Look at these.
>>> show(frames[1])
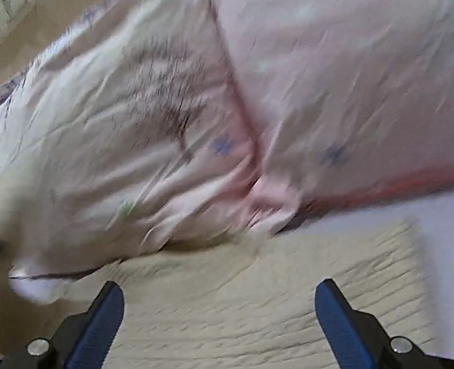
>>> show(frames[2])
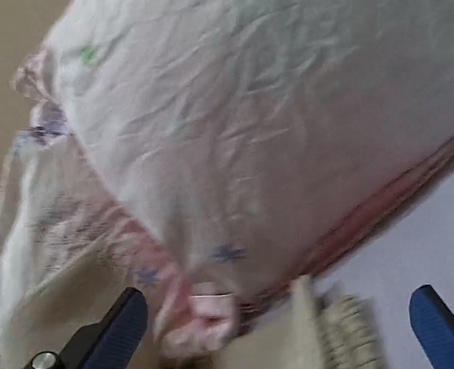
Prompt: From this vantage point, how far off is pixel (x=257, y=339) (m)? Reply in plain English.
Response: It's 0.273 meters away.

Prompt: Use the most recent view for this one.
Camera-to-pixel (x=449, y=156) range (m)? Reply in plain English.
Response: Close to 0.202 meters.

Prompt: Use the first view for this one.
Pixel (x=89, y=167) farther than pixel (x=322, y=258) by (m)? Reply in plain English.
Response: 0.077 meters more distance.

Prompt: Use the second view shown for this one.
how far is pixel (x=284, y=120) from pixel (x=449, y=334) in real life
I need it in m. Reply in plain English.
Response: I get 0.148 meters.

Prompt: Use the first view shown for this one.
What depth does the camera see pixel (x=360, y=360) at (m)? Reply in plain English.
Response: 0.068 meters or so.

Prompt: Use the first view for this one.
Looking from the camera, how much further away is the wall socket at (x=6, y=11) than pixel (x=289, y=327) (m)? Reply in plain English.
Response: Just about 0.178 meters.

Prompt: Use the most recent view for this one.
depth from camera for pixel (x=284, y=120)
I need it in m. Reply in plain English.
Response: Approximately 0.193 meters.

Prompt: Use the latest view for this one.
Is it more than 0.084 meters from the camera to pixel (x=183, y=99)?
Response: yes

